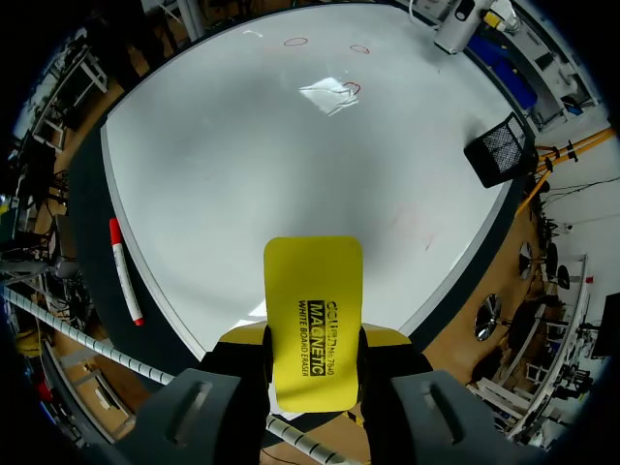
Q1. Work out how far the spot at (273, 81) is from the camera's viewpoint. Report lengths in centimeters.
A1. 20.9 centimeters

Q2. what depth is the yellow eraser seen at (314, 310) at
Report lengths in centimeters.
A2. 9.1 centimeters

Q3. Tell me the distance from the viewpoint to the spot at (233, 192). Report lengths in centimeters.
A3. 19.2 centimeters

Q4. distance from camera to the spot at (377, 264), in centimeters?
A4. 20.0 centimeters

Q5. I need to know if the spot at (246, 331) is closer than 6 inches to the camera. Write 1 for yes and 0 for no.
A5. 1

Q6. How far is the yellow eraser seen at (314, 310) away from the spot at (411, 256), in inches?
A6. 6.1 inches

